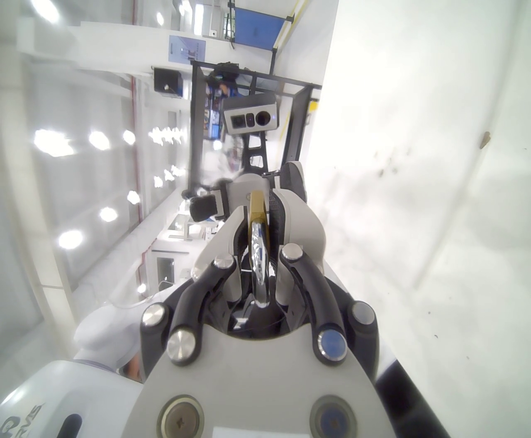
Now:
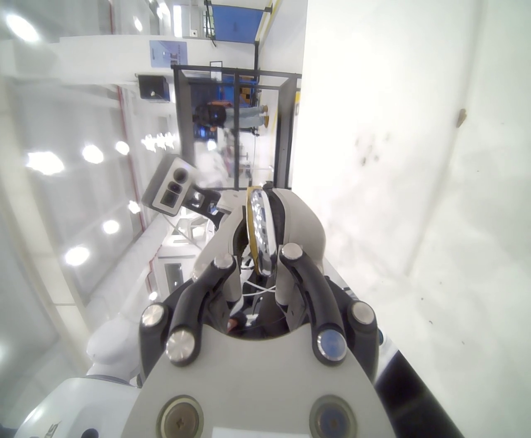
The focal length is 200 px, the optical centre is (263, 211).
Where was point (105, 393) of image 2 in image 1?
[93, 380]
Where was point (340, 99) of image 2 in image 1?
[361, 112]
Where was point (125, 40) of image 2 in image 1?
[145, 32]
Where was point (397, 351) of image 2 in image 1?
[395, 360]
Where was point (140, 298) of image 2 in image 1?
[129, 289]
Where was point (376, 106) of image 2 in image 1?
[399, 121]
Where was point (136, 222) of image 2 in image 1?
[134, 213]
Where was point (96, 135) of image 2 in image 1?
[104, 122]
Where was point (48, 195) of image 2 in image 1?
[49, 175]
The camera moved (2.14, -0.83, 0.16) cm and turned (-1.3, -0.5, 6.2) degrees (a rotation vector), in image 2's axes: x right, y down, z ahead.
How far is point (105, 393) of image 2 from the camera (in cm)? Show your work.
Match in image 1: (93, 380)
Lens distortion: too large to triangulate
Depth ≈ 30.7 cm
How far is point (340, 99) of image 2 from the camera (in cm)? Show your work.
Match in image 1: (361, 112)
Lens distortion: small
Corrected for the turn = (361, 112) rotated by (1.3, 0.5, -6.2) degrees = (353, 96)
Shift in x = 353 - 340 = 13 px
Pixels from centre = 353 - 263 = 90 px
Depth = (focal length × move right - pixels from centre × move ahead) / shift = (200 × 2.14 - 90 × 0.16) / 13 = (428 - 14.4) / 13 = 413.6 / 13 = 31.8 cm
